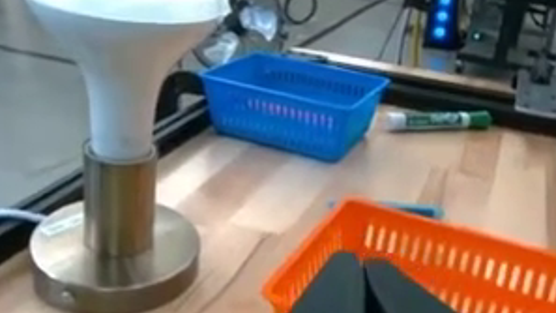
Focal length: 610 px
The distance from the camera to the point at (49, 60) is 346.0 centimetres.
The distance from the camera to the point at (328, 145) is 52.9 centimetres.
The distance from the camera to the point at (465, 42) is 355.5 centimetres.
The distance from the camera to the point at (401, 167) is 53.8 centimetres.
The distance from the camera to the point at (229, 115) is 56.5 centimetres.
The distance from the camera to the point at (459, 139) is 60.8 centimetres.
